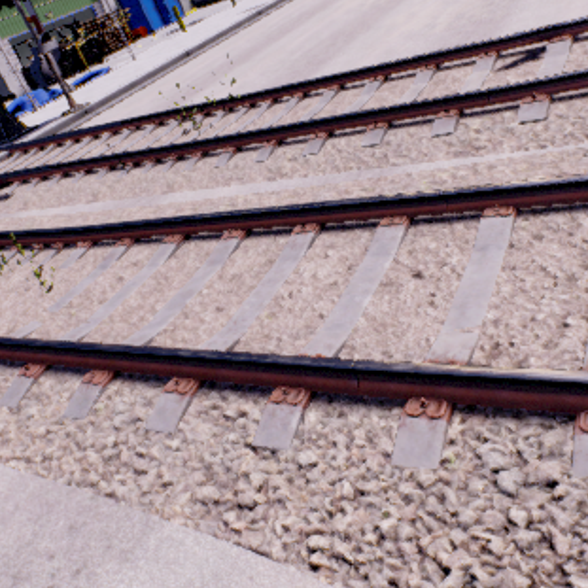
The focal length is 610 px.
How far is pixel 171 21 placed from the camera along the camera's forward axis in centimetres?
3539

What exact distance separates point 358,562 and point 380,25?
13.3 meters

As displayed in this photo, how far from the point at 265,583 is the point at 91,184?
28.7ft

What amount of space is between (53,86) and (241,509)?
2911 cm

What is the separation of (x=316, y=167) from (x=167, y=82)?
1210 centimetres

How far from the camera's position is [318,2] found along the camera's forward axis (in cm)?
2125

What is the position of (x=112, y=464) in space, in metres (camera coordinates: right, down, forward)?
(-1.22, 1.12, 4.28)

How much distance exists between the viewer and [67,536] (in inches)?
155

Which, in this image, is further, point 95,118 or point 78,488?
point 95,118

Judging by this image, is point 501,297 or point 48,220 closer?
point 501,297

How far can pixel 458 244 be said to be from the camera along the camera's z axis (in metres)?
4.74

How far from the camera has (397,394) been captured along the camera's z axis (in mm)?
3564

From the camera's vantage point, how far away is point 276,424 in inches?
151

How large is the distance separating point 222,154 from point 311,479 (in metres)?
6.37

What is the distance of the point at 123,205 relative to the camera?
9144 mm

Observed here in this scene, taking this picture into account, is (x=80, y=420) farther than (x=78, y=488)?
Yes

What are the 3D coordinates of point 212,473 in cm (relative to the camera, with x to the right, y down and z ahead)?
(-49, 107, 383)

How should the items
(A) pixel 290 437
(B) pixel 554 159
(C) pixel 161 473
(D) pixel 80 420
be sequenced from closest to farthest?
(A) pixel 290 437, (C) pixel 161 473, (D) pixel 80 420, (B) pixel 554 159

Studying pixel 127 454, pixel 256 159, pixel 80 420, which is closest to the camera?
pixel 127 454

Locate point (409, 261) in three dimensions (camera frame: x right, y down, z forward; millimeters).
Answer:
(932, -277, 4818)

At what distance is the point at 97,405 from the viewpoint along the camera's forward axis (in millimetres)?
4815

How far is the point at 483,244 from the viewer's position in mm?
4588

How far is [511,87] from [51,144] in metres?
12.0
